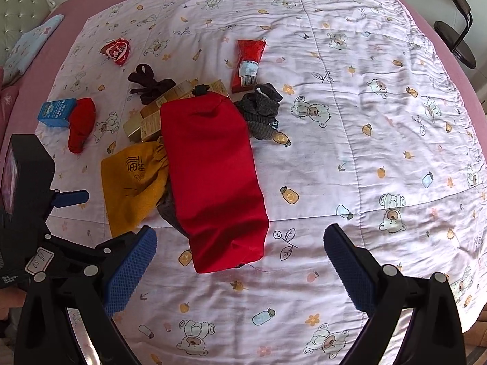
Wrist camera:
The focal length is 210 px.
If I add a logo on one half, which half keeps it off the orange cloth at x=133, y=175, left or right?
Answer: Right
Which direction, left or right, would a camera pan that heads toward the orange cloth at x=133, y=175?
Answer: Left
